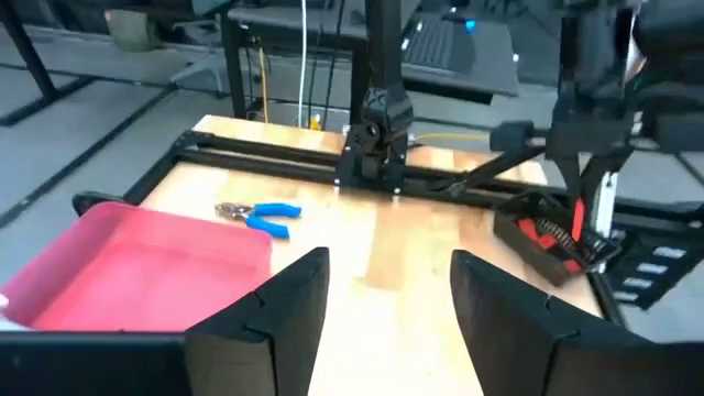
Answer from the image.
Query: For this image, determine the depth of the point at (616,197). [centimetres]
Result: About 65.4 centimetres.
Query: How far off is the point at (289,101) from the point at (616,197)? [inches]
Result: About 82.3 inches.
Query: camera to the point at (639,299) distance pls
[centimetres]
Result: About 69.1 centimetres.
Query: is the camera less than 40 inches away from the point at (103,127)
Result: No.
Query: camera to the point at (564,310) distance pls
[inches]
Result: About 2.7 inches.
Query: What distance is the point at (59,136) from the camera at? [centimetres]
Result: About 215.5 centimetres.
